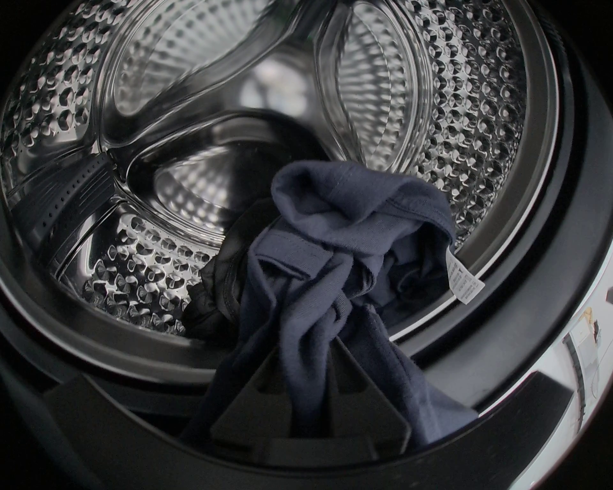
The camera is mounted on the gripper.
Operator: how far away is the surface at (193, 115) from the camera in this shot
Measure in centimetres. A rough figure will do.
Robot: Looks like 13 cm.
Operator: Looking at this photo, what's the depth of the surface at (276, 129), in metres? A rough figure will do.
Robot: Roughly 0.17 m.
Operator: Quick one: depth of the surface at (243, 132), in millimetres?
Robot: The depth is 164 mm.
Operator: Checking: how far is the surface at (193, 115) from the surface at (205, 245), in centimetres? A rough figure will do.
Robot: approx 20 cm
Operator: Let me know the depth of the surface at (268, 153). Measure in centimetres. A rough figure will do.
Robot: It's roughly 20 cm from the lens.
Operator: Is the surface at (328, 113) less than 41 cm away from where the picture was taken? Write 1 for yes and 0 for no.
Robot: 1
